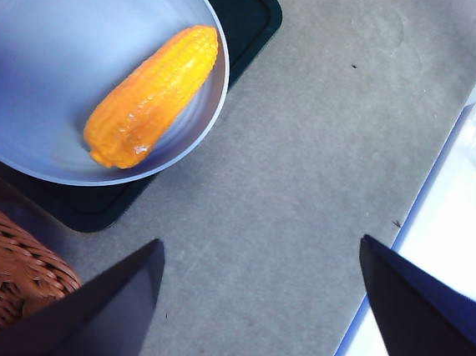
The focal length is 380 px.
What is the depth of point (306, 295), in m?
0.331
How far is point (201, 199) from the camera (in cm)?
32.0
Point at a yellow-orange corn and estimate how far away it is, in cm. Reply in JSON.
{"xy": [126, 124], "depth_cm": 26.8}
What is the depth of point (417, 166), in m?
0.392
